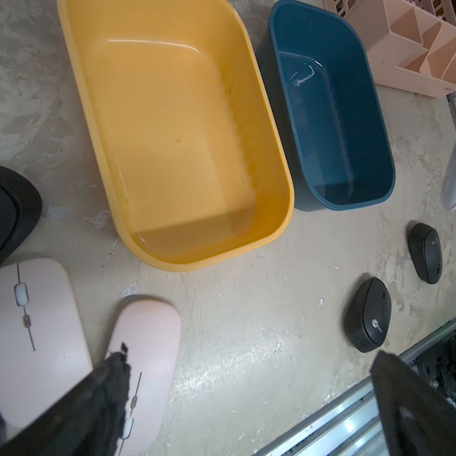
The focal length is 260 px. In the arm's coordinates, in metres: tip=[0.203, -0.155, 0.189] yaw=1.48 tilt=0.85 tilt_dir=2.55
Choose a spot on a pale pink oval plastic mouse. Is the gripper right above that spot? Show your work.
Pale pink oval plastic mouse: at (148, 323)
Going straight down, the gripper lands at: (172, 323)
Offset right in the image ≈ -0.020 m
Offset up in the image ≈ 0.000 m
Image right, in the arm's axes = (cos(yaw), sin(yaw)) = (cos(1.48), sin(1.48)) = (0.091, 0.996)
Image up, in the arm's axes = (-sin(yaw), cos(yaw)) = (-0.996, 0.091)
Move = offset right * image right + offset up * image up = -0.020 * (0.091, 0.996) + 0.000 * (-0.996, 0.091) = (-0.002, -0.020) m
Goal = tip + move = (0.203, -0.155) + (-0.002, -0.020) = (0.201, -0.175) m
Distance to move = sqrt((-0.002)^2 + (-0.020)^2) = 0.02010 m
Lined up (within 0.02 m)? 0.02010 >= 0.02, so no
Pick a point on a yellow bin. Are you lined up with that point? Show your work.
Yellow bin: at (188, 149)
Going straight down, the gripper lands at: (172, 323)
Offset right in the image ≈ 0.004 m
Offset up in the image ≈ 0.165 m
Image right, in the arm's axes = (cos(yaw), sin(yaw)) = (cos(1.48), sin(1.48)) = (0.091, 0.996)
Image up, in the arm's axes = (-sin(yaw), cos(yaw)) = (-0.996, 0.091)
Move = offset right * image right + offset up * image up = 0.004 * (0.091, 0.996) + 0.165 * (-0.996, 0.091) = (-0.164, 0.019) m
Goal = tip + move = (0.203, -0.155) + (-0.164, 0.019) = (0.039, -0.136) m
Distance to move = sqrt((-0.164)^2 + 0.019^2) = 0.165 m
Lined up (within 0.02 m)? 0.165 >= 0.02, so no
